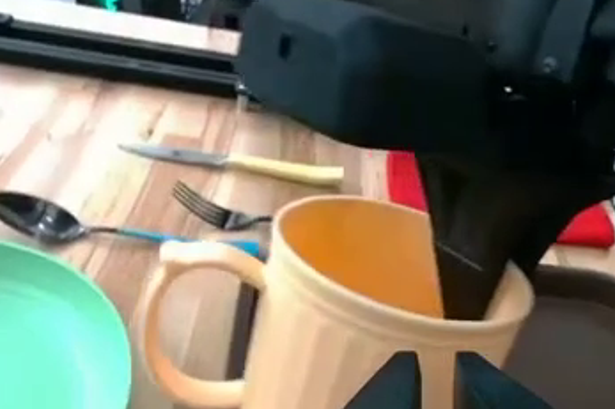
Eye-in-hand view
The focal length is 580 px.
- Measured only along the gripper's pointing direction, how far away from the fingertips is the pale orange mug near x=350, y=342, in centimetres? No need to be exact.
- ~5 centimetres
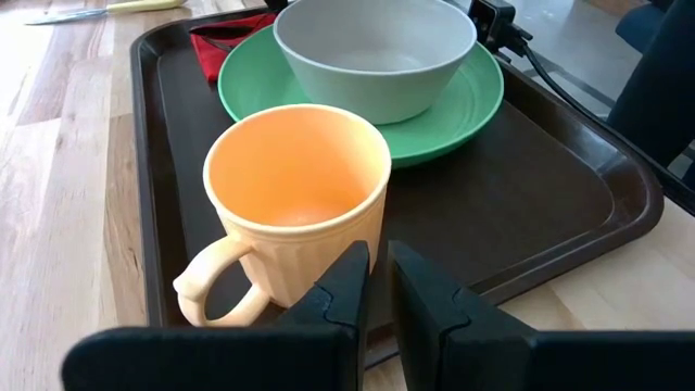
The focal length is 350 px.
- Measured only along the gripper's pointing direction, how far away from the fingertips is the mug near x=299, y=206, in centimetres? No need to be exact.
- ~12 centimetres
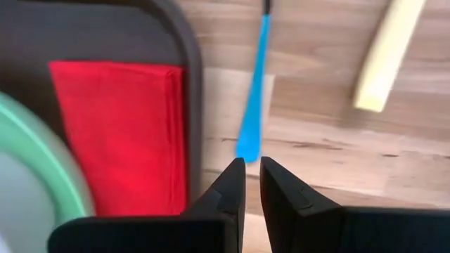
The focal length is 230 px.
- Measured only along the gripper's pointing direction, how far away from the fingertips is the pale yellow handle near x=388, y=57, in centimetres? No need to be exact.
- ~5 centimetres
